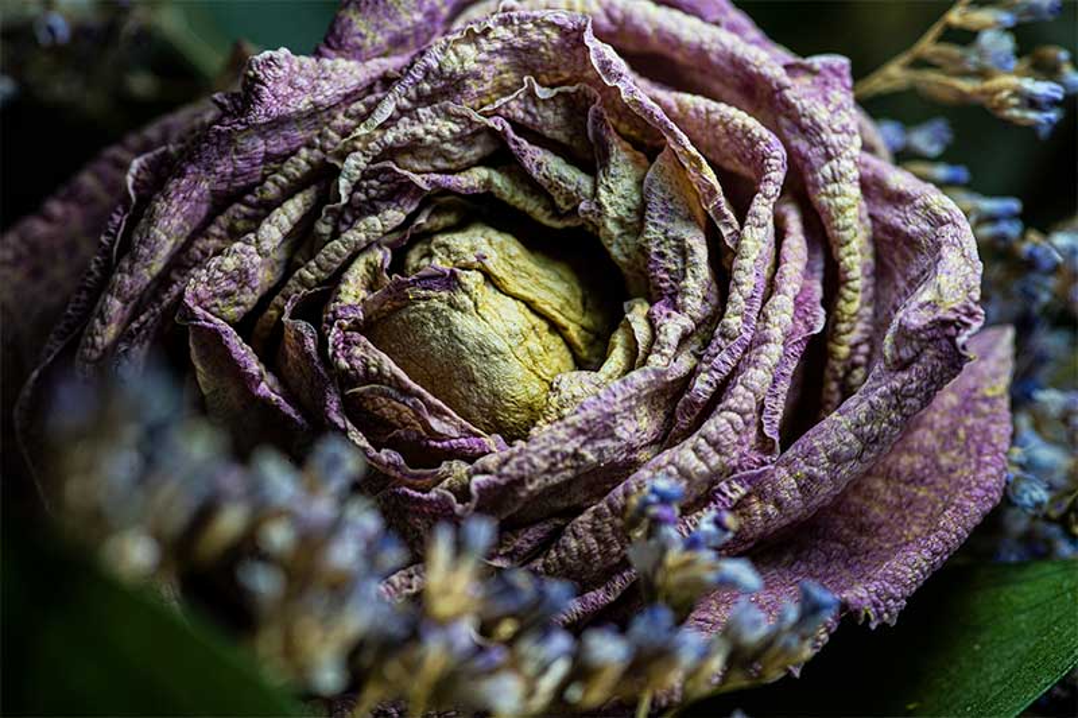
(1) Give your best guess for how wide the rose center bud at (x=493, y=326) is.
Solution: About 1.1 cm.
(2) Give your best guess for how wide the dried lavender sprig at (x=353, y=552) is.
Solution: About 1.1 cm.
(3) The wrinkled petal at (x=900, y=501) is how far from the camera?
Solution: Its depth is about 10.1 cm.
